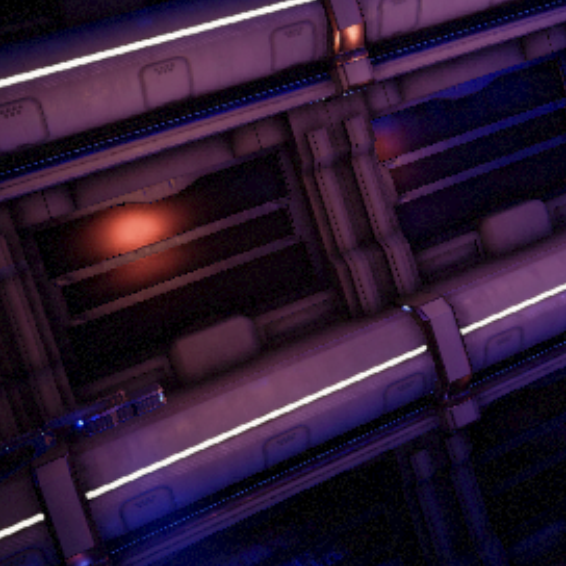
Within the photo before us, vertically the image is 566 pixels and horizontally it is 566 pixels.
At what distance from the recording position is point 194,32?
24.9 ft

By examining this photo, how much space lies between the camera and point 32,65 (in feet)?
22.8

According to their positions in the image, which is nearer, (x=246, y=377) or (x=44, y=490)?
(x=44, y=490)

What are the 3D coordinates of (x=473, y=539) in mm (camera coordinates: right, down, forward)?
(2655, 3613, 10561)

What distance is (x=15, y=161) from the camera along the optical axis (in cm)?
739

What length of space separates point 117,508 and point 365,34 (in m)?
6.46

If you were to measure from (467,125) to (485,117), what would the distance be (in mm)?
363

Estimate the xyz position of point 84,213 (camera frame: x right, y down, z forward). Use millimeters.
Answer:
(-2629, -940, 8415)

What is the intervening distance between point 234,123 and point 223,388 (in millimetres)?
3282

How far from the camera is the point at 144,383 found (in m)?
8.82

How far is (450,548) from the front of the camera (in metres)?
10.4

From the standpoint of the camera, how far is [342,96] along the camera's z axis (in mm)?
9039

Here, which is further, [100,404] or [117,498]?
[117,498]

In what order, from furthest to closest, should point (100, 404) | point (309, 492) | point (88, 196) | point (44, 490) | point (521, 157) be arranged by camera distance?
point (521, 157) > point (309, 492) > point (88, 196) > point (44, 490) > point (100, 404)

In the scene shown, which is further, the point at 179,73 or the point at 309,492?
the point at 309,492

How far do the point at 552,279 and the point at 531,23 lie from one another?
11.9 ft

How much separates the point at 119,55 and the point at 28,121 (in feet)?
4.26

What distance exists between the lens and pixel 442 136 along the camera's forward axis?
10293 millimetres

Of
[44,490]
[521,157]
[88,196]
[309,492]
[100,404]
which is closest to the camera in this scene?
[100,404]

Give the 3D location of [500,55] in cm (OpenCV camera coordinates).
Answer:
(330, -358, 1035)

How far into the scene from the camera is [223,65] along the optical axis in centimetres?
779

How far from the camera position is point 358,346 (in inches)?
347

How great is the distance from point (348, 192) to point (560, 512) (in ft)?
20.3
